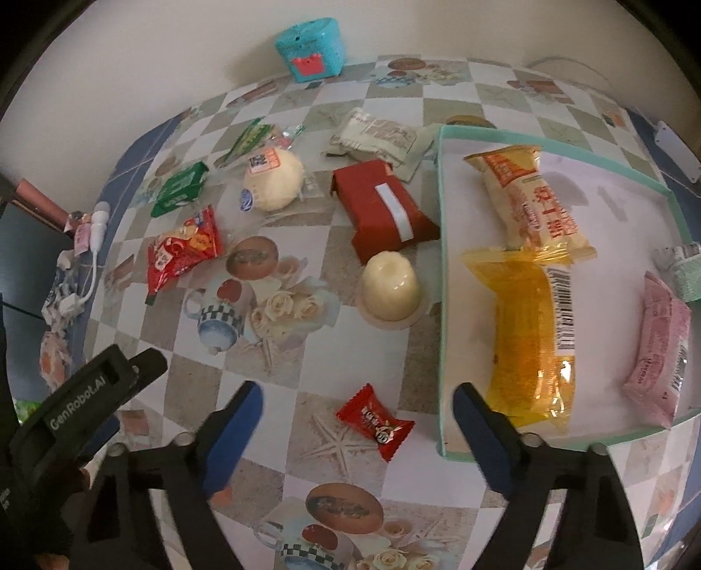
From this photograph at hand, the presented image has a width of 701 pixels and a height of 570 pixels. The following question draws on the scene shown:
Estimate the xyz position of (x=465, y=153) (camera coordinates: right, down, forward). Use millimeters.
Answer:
(94, -132, 188)

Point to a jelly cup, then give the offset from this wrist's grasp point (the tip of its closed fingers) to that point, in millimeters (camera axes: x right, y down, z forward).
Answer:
(389,289), offset (17, -47, 14)

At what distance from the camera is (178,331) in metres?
0.21

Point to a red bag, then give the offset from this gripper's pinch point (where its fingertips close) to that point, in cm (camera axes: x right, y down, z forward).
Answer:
[184,249], offset (-14.2, -8.6, 5.8)

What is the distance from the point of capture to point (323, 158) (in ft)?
0.74

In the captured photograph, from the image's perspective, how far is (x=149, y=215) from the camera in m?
0.28

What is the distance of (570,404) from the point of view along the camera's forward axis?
0.333 feet

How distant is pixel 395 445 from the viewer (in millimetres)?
136

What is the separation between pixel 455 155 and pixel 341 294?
15.3 cm

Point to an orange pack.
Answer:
[525, 197]

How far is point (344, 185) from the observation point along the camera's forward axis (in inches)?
6.94

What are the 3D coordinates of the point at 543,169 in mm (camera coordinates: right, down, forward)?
(168, -124, 173)

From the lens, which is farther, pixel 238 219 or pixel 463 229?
pixel 238 219

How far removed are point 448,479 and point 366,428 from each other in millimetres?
64

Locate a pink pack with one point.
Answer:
(657, 351)

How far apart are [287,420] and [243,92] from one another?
49.4 centimetres

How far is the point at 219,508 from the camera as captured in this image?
156mm

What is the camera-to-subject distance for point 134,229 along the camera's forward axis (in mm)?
279

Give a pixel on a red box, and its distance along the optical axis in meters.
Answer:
[380,207], 0.166 meters

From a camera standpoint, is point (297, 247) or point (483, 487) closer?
point (483, 487)

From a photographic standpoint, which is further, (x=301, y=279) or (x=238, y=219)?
(x=238, y=219)

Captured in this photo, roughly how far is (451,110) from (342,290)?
227mm

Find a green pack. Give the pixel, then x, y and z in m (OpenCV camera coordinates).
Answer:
(182, 187), at (-0.189, -0.133, 0.230)
